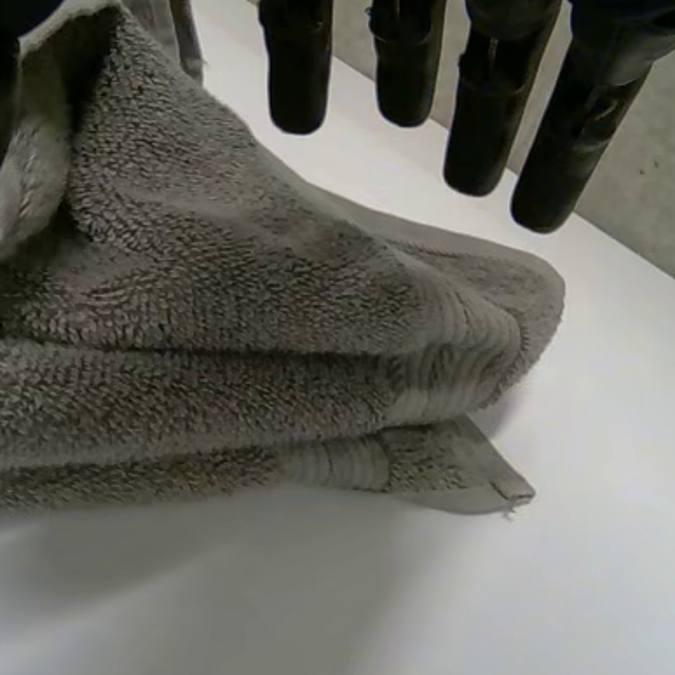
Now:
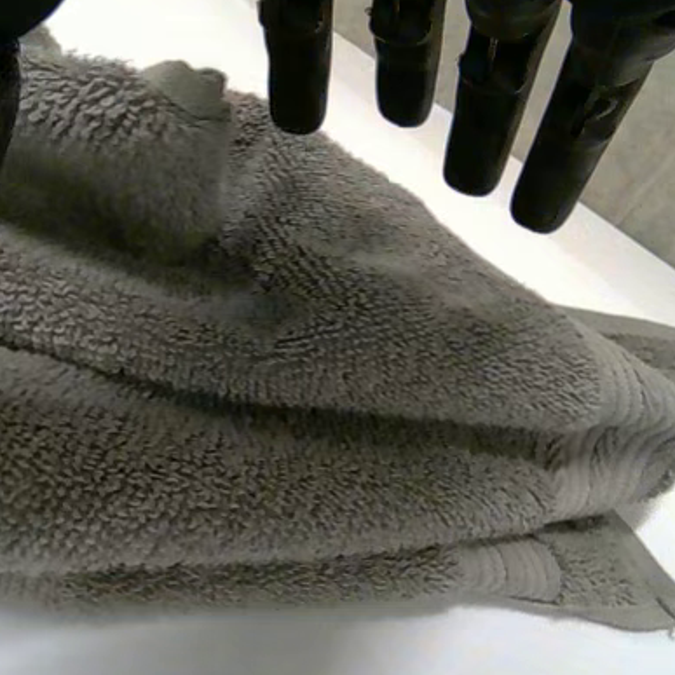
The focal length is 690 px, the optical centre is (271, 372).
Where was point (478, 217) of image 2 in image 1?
[360, 154]
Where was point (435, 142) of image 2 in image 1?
hidden
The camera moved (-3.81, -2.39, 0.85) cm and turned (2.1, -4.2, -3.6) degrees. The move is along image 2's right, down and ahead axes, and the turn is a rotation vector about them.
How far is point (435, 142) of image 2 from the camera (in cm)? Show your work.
Match in image 1: hidden, so can't triangulate
Depth ≈ 60.3 cm
